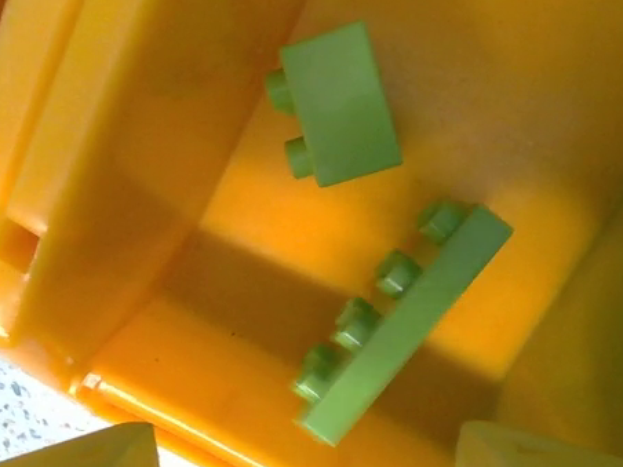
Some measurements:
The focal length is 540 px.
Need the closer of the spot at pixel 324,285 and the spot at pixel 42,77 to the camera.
the spot at pixel 42,77

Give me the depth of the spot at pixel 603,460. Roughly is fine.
74 mm

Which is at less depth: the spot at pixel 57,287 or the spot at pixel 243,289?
the spot at pixel 57,287

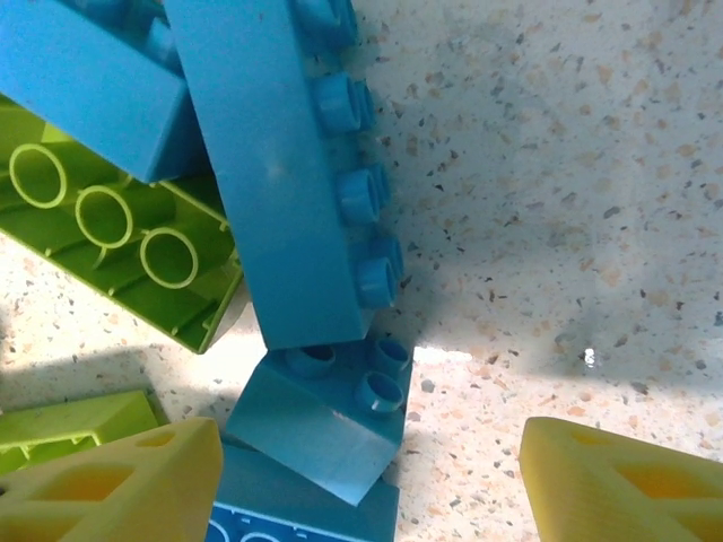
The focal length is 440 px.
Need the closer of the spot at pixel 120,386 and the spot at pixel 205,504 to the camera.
the spot at pixel 205,504

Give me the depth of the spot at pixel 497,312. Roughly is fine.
105 mm

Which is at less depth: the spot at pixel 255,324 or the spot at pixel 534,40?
the spot at pixel 534,40

